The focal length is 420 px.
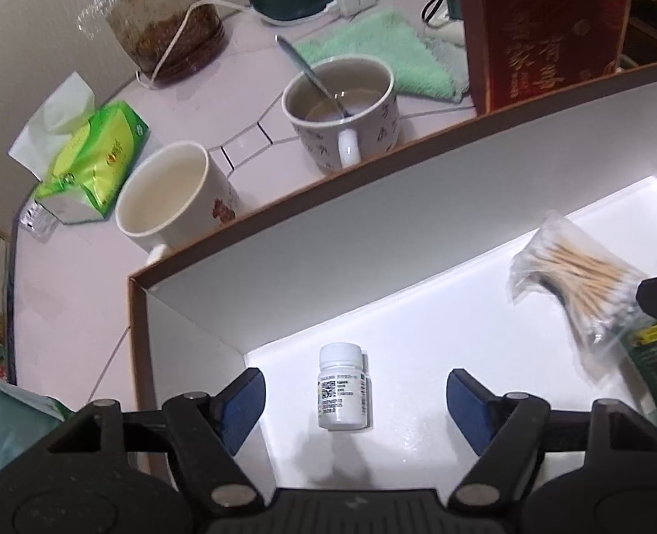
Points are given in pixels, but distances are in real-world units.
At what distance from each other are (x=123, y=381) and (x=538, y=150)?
0.324 meters

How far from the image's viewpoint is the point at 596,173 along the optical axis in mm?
208

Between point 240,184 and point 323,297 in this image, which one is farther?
point 240,184

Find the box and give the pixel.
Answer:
(308,232)

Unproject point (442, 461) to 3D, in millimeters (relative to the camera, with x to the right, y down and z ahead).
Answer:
(61, 106, 203)

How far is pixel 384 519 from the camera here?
54 mm

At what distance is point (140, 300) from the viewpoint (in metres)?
0.173

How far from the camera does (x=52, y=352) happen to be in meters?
0.337

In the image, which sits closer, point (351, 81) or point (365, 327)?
point (365, 327)

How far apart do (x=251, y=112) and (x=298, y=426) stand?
0.314 m

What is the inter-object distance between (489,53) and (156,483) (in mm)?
279

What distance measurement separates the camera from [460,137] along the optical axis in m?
0.162

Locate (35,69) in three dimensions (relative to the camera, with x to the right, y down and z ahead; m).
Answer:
(-0.657, -0.436, 0.674)

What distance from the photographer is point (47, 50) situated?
662 mm

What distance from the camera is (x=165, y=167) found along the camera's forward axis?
27.8 cm

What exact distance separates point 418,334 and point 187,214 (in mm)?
159

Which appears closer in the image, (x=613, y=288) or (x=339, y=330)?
(x=613, y=288)

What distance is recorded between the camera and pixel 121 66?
0.653 metres
